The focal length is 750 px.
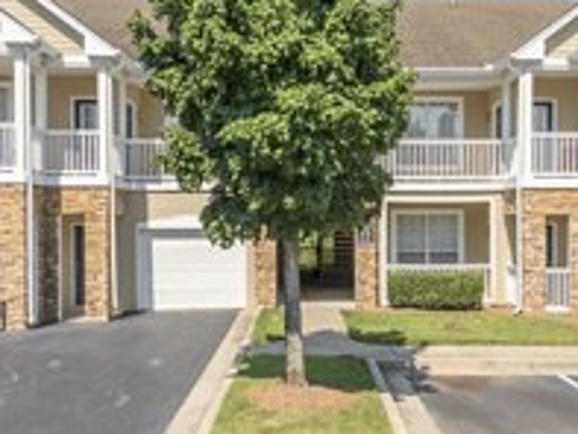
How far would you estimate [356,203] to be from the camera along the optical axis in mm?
9643

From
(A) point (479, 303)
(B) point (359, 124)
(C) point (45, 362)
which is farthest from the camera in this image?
(A) point (479, 303)

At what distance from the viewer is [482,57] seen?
20.6m

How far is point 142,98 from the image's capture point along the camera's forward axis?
20889mm

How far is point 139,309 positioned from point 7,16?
783 centimetres

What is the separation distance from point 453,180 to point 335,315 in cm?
486

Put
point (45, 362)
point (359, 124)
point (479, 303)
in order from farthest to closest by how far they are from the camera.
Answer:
point (479, 303) > point (45, 362) > point (359, 124)

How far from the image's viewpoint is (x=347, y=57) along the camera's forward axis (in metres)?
8.93

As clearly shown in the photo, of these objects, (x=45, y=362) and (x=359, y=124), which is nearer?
(x=359, y=124)

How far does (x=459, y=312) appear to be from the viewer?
19.0 metres

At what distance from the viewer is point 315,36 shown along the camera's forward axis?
28.3ft

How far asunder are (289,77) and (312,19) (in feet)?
2.71

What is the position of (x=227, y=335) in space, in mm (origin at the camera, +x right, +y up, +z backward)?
(-1242, -2422, -15574)

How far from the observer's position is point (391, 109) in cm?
915

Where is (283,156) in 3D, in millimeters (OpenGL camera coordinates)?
(-53, 714, -8653)

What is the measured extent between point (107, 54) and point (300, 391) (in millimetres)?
10690

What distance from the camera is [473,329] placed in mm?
15988

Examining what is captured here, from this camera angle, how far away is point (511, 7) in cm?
2553

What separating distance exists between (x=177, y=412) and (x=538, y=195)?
38.0 ft

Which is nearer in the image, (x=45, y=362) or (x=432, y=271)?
(x=45, y=362)

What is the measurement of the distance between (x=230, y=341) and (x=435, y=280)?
6713mm

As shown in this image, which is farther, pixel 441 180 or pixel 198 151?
pixel 441 180

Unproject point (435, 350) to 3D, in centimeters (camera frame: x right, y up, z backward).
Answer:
(279, -249, -1413)
